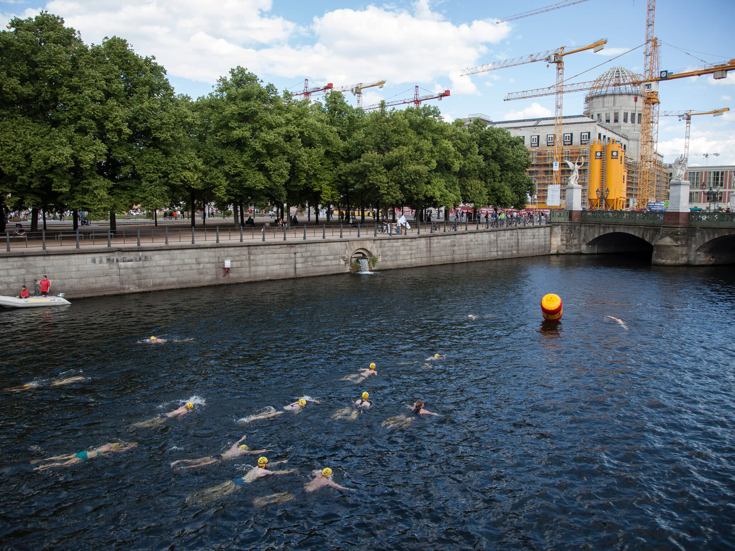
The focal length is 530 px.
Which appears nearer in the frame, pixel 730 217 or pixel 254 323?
pixel 254 323

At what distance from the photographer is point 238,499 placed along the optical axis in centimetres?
1465

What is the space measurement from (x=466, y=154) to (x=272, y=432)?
201ft

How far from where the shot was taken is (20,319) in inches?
1259

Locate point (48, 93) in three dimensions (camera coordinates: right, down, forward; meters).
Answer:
(-24.23, -13.83, 40.25)

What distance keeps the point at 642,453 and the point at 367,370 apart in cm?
1123

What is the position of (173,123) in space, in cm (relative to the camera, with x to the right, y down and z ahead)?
(-1665, -1307, 4550)

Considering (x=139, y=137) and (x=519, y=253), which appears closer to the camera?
(x=139, y=137)

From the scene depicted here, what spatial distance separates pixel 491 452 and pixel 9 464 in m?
15.0

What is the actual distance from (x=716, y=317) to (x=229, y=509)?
111 ft

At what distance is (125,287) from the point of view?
39.5m

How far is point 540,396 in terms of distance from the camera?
21.5 meters

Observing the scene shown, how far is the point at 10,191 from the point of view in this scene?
3966 cm

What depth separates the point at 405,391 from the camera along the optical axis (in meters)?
21.9

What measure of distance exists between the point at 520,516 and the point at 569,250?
63.4m

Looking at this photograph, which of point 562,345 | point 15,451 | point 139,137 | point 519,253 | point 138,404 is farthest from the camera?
point 519,253

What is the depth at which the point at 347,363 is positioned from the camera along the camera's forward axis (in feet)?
82.0

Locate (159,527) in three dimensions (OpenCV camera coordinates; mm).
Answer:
(-5319, 6428, 13508)

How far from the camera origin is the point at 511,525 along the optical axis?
1381 cm

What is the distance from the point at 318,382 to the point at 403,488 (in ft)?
26.6

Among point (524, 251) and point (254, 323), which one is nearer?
point (254, 323)

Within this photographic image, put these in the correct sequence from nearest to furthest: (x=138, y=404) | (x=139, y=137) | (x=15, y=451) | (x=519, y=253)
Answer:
(x=15, y=451)
(x=138, y=404)
(x=139, y=137)
(x=519, y=253)

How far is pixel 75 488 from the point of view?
15.0m
